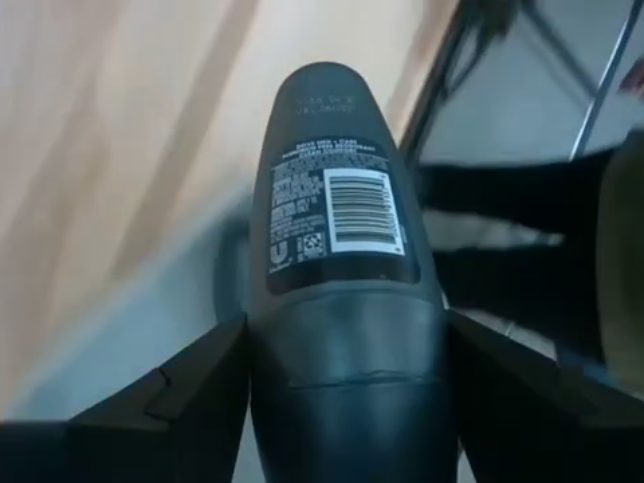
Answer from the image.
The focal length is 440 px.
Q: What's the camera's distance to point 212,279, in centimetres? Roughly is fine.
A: I'd estimate 25 cm.
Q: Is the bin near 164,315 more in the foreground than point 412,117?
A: yes
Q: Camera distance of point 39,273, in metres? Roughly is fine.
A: 0.21 m.
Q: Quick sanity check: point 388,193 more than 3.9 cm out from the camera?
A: yes
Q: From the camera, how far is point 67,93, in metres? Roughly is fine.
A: Roughly 0.20 m from the viewpoint.
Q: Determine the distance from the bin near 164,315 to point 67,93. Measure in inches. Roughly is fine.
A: That's roughly 5 in.
